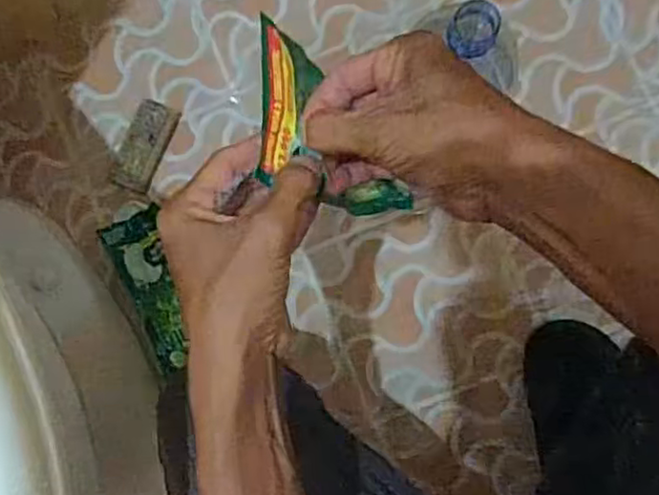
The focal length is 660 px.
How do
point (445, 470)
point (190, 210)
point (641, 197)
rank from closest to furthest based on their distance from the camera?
point (641, 197), point (190, 210), point (445, 470)

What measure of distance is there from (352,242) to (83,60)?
1.243 ft

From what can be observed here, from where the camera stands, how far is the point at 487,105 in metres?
0.311

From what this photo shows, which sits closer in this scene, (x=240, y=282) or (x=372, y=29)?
(x=240, y=282)

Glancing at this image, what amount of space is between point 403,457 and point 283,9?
519 millimetres

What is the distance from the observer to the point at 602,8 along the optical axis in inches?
30.43

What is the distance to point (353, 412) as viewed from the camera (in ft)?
2.339

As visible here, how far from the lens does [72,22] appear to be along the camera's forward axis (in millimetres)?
770

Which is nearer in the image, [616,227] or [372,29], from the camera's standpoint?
[616,227]

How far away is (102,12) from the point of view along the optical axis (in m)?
0.777

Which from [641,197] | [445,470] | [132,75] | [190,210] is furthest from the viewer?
[132,75]

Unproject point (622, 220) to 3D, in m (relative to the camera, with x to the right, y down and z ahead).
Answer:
(0.117, -0.010, 0.288)

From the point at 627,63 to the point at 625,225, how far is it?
1.791ft

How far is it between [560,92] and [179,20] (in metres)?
0.431

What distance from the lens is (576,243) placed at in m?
0.301

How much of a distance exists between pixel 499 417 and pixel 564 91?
0.355m

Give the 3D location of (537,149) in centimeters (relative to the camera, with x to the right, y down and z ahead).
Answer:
(8.5, -4.0, 29.6)

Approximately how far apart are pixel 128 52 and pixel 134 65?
0.058ft

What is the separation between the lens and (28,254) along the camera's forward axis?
0.686 m

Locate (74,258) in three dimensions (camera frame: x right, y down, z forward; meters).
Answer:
(-0.295, 0.013, 0.734)

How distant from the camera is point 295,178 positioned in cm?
32.0

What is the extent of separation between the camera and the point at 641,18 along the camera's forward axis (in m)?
0.774

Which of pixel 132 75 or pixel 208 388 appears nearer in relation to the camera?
pixel 208 388
